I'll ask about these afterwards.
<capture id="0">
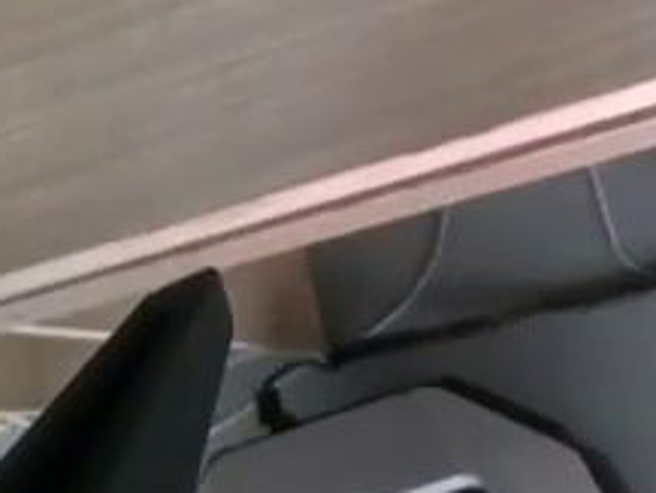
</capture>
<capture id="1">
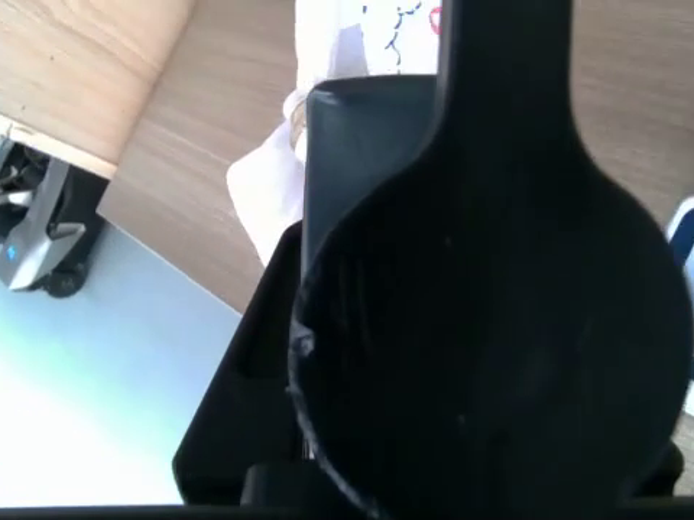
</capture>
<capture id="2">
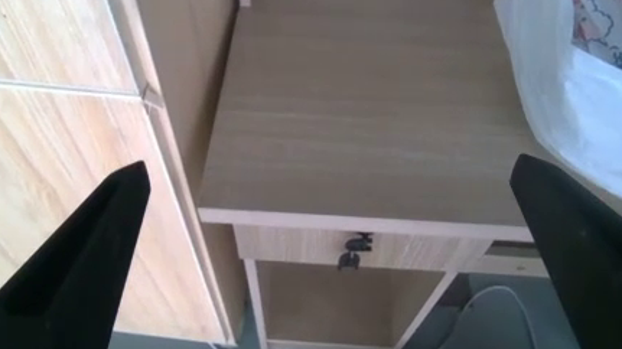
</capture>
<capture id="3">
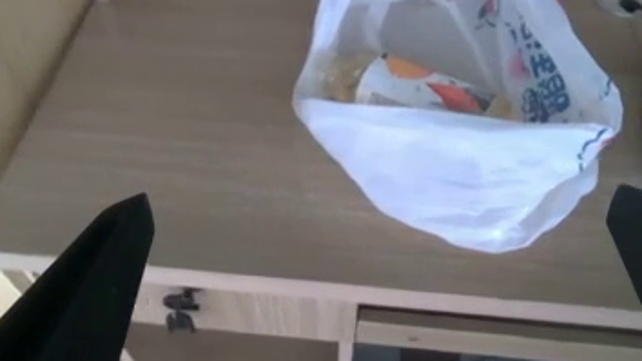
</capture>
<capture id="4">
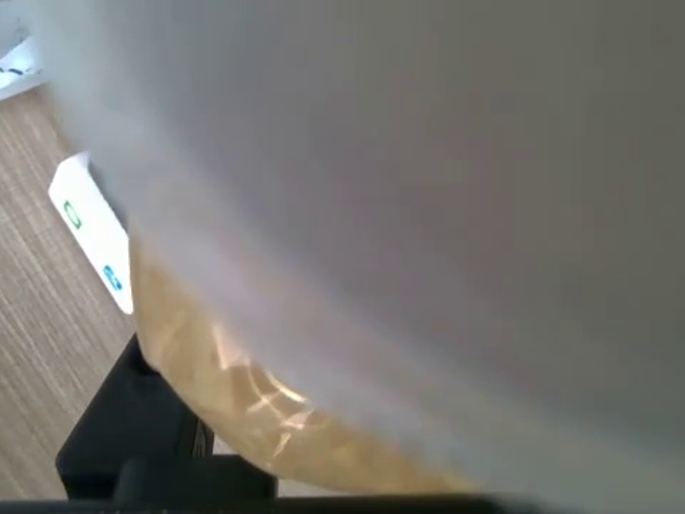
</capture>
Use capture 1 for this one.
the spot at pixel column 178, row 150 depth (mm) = 574
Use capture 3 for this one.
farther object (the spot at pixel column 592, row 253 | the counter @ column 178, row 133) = counter @ column 178, row 133
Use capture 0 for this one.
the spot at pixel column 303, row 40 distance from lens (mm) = 408
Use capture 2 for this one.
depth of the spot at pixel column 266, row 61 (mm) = 587
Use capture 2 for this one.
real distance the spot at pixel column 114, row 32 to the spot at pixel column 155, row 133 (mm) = 114
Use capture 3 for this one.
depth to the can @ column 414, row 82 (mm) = 502
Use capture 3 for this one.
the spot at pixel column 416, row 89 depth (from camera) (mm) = 497
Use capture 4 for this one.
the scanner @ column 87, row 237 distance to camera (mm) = 252
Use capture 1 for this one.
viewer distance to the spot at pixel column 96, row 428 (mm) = 1487
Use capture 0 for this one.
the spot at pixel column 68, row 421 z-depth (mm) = 100
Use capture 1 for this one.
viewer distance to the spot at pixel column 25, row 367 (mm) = 1729
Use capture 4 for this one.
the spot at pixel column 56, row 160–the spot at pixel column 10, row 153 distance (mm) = 25
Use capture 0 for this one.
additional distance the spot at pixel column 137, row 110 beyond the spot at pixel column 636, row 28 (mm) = 74
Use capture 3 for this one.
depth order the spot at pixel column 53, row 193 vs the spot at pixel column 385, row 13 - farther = spot at pixel column 385, row 13
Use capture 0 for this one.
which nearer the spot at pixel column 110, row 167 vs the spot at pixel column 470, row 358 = spot at pixel column 110, row 167
